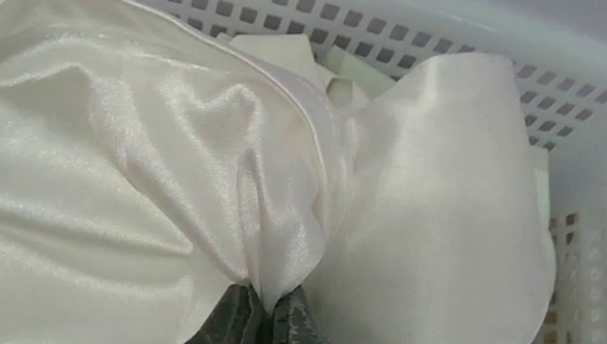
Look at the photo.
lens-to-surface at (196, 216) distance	15cm
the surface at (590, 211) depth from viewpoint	30cm
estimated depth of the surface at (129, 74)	16cm
